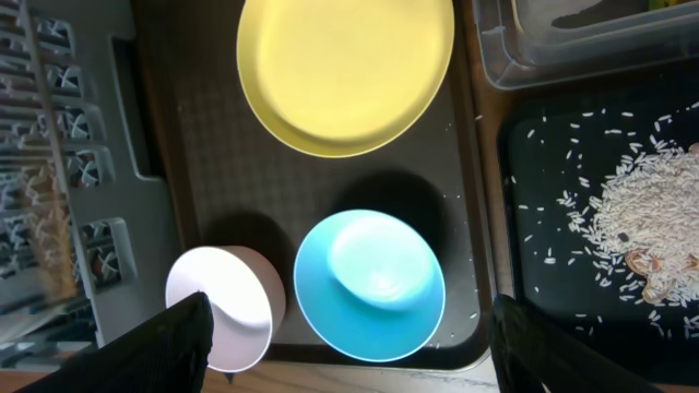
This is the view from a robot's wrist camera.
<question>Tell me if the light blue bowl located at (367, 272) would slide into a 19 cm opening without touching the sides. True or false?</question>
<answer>True.</answer>
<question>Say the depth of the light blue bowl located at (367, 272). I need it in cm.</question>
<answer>About 31.5 cm.</answer>
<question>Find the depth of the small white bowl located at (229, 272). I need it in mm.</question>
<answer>About 352 mm.</answer>
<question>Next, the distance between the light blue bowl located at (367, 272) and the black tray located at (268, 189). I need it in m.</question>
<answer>About 0.123 m.</answer>
